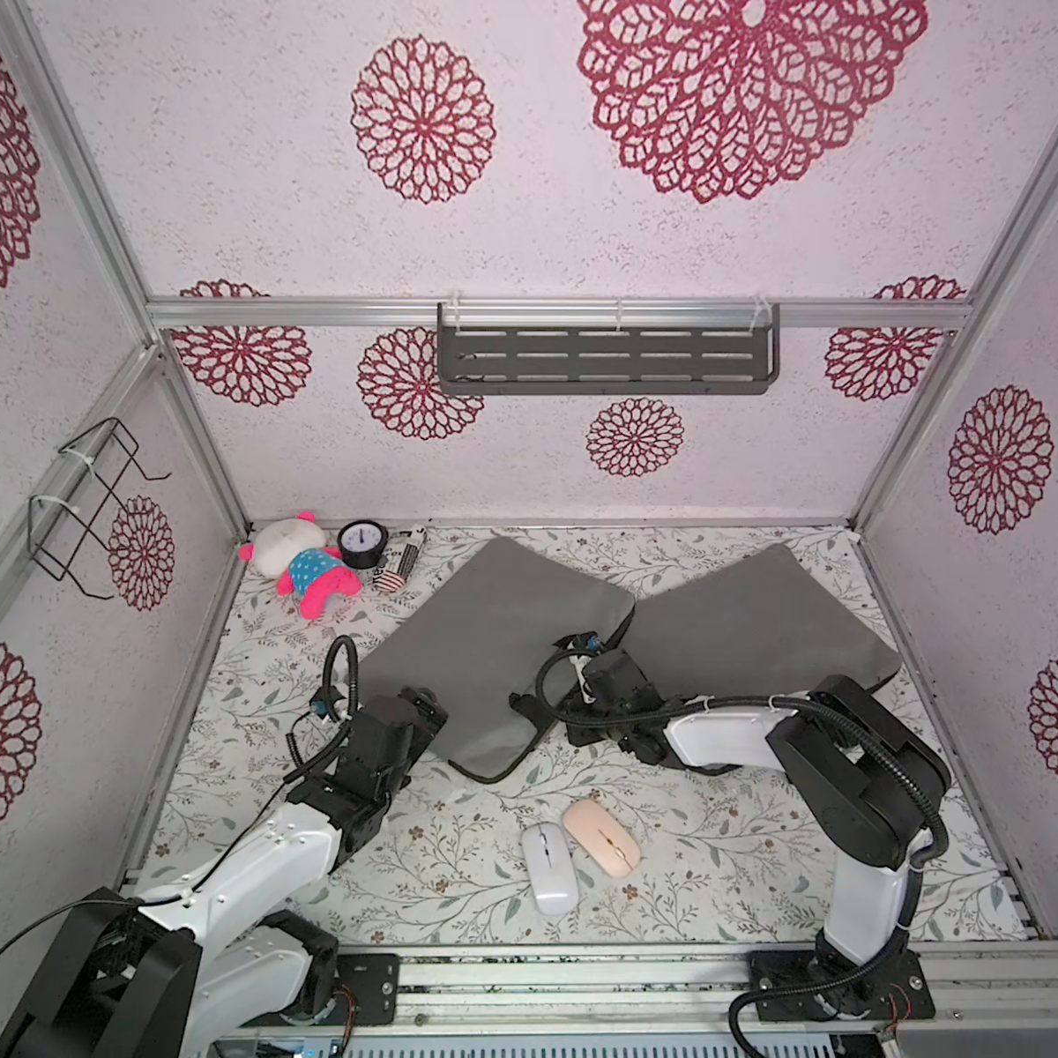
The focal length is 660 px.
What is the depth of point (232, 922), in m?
0.488
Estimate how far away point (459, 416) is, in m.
1.108
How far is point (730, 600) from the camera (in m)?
1.099
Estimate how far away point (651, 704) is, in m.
0.770
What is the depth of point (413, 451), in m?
1.157
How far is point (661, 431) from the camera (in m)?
1.139
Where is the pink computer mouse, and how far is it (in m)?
(598, 833), 0.850 m
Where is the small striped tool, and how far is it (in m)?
(391, 578), 1.114 m
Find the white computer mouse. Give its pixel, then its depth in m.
(550, 861), 0.827 m
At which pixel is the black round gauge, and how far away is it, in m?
(362, 541), 1.177 m
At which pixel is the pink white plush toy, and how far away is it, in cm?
(294, 551), 110.1 cm
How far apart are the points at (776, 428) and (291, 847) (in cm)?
98.6
